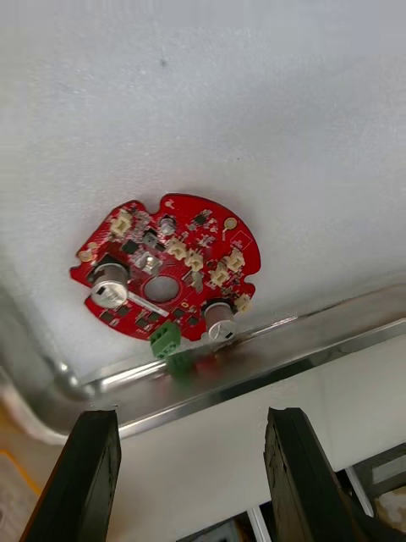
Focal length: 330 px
Which way, right or left, should you tell someone standing in front of the camera and facing it to turn so the silver cylinder at (110, 284) is straight ahead? -> Right
Ignoring the half of the frame that the silver cylinder at (110, 284) is in, which half remains to look at, right or left? -> Right
